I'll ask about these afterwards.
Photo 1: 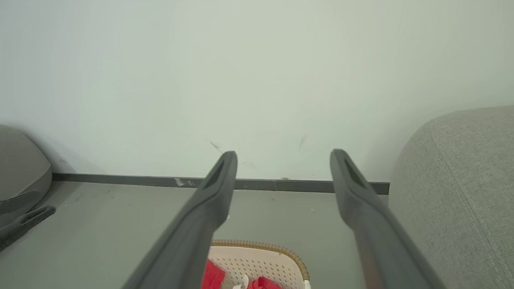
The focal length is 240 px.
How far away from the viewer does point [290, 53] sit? about 476 millimetres
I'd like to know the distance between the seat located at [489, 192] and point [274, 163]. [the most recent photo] about 493 millimetres
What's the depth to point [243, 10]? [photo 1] about 454 millimetres
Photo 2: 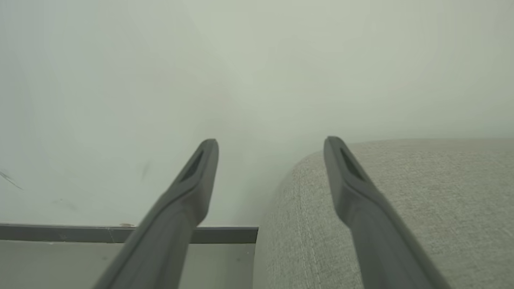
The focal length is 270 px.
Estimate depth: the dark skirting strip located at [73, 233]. about 535 millimetres
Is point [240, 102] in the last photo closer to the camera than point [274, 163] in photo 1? yep
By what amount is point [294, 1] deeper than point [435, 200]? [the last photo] about 115 millimetres
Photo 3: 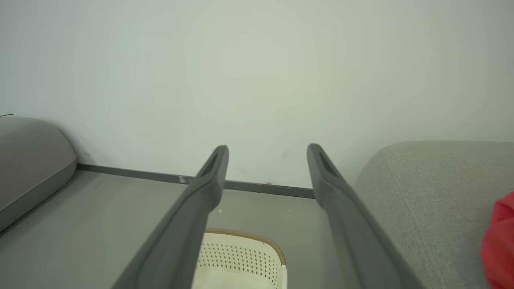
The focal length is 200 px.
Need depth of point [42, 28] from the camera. about 631 millimetres
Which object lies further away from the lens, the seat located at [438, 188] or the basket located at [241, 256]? the basket
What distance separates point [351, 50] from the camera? about 441 millimetres
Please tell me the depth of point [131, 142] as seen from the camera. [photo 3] about 824 millimetres
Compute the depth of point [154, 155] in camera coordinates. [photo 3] about 830 millimetres
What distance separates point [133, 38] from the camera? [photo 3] about 569 millimetres
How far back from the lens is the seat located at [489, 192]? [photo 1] about 214 millimetres
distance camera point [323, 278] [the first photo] about 501 millimetres
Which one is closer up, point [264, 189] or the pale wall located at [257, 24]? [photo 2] the pale wall located at [257, 24]
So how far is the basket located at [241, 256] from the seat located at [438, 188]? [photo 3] about 434 millimetres
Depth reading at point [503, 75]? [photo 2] about 337 millimetres
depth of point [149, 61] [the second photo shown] about 337 millimetres
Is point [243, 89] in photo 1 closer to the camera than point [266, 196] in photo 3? yep
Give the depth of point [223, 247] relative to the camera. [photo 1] about 460 millimetres
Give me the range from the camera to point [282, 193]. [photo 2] about 254 millimetres
